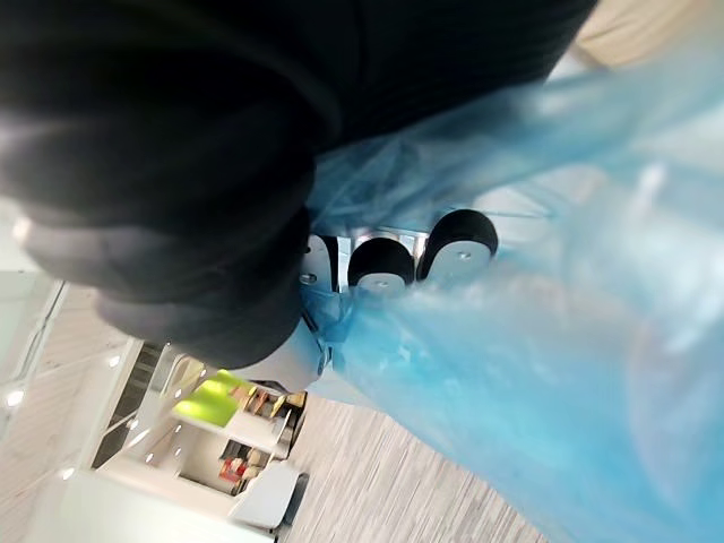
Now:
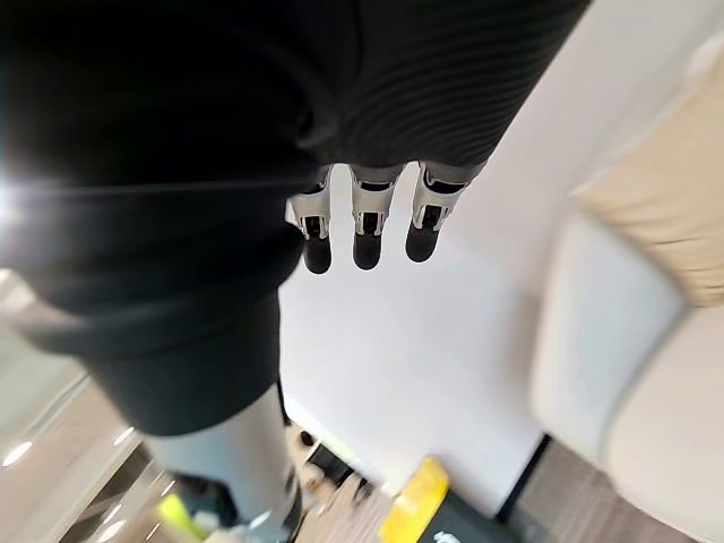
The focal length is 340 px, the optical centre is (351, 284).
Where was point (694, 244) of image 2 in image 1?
[635, 31]
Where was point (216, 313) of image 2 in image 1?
on the gripper
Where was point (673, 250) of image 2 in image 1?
[615, 43]
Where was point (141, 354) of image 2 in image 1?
on the gripper
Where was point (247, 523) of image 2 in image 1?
moved
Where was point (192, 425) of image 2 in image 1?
on the gripper
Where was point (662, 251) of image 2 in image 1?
[604, 47]
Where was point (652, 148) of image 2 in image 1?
out of view
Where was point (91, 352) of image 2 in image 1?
on the gripper
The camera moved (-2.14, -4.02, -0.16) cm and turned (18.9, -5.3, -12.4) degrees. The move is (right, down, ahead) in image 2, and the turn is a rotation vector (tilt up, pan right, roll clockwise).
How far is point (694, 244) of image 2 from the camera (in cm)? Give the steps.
Match in image 1: (635, 31)
Lens distortion: too large to triangulate
Estimated depth ≈ 54.8 cm
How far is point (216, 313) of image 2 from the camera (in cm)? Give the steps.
Match in image 1: it moves with the camera, so can't triangulate
Estimated depth ≈ 5.4 cm
